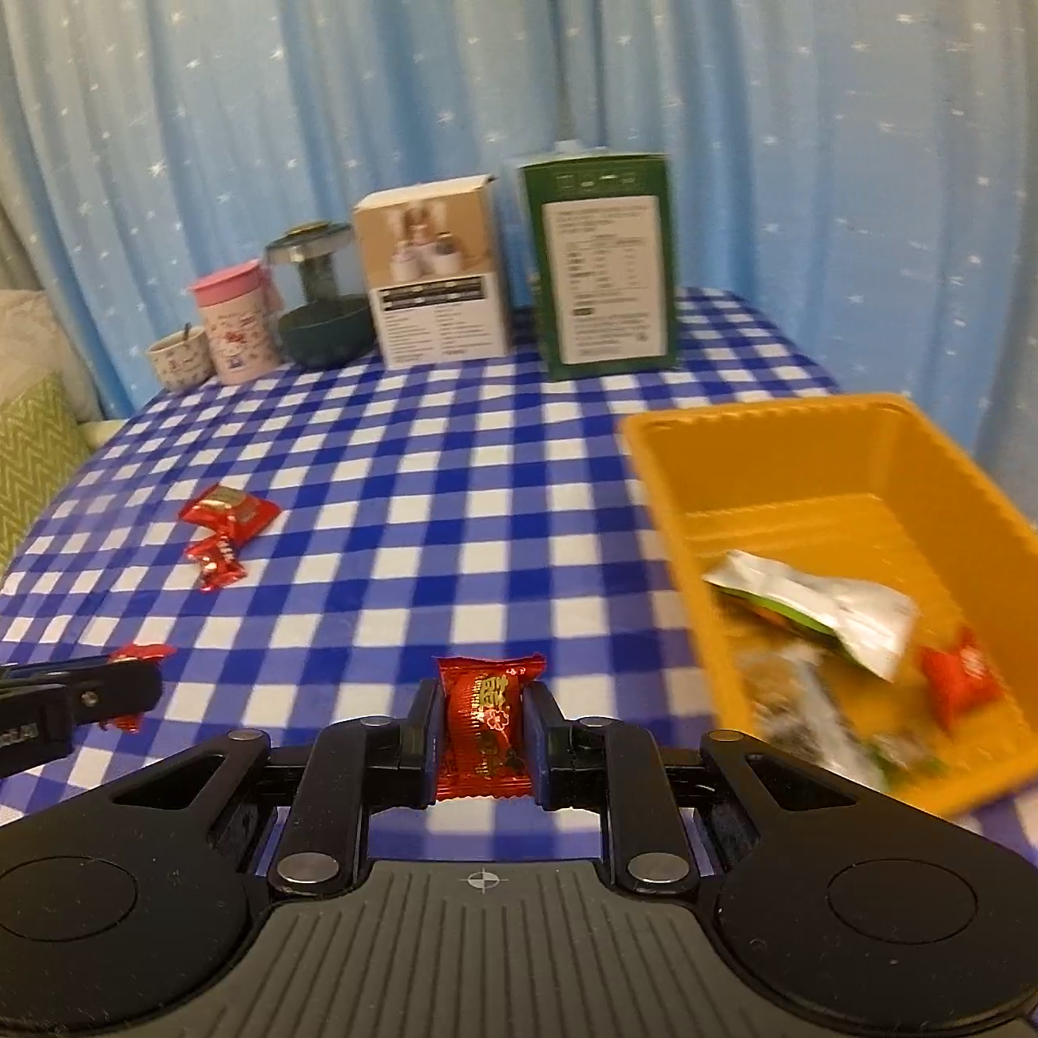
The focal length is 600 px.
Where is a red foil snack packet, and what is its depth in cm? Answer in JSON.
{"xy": [481, 762], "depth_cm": 12.9}
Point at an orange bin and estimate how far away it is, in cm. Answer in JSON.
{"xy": [858, 488], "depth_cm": 35.0}
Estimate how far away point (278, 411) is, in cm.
58.5
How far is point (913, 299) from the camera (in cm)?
62.2
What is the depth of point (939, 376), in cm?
69.5
